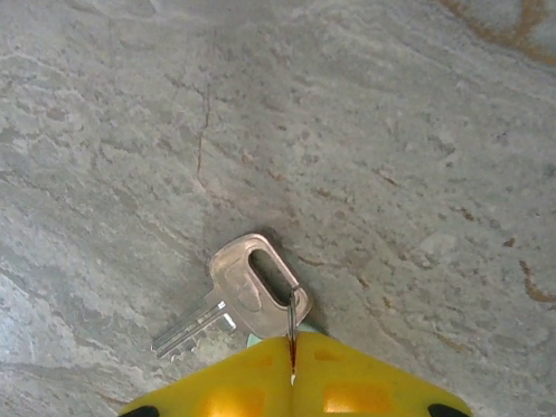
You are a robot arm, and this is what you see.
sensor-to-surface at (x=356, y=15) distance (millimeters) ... 78
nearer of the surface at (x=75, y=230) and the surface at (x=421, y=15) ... surface at (x=421, y=15)
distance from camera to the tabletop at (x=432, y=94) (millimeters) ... 78
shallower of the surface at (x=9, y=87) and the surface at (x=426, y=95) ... surface at (x=426, y=95)
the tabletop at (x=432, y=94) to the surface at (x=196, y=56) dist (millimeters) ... 48
